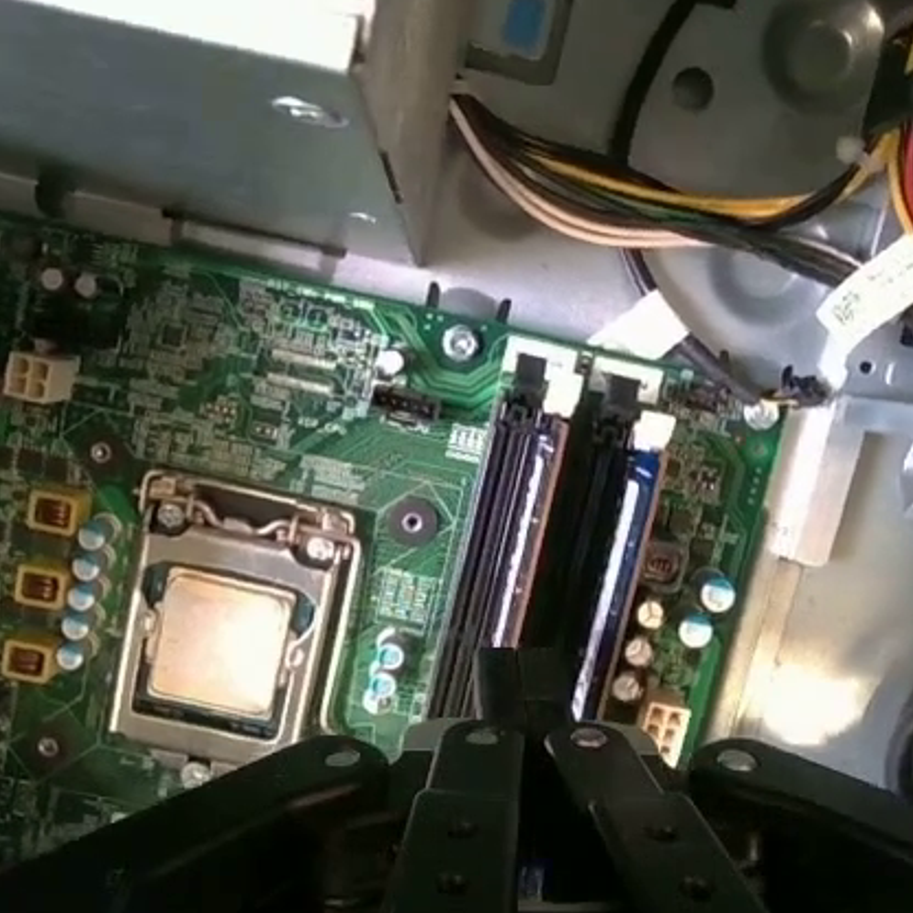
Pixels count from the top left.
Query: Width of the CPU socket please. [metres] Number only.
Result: 0.050
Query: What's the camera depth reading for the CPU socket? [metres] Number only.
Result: 0.203
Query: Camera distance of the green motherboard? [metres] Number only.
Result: 0.200
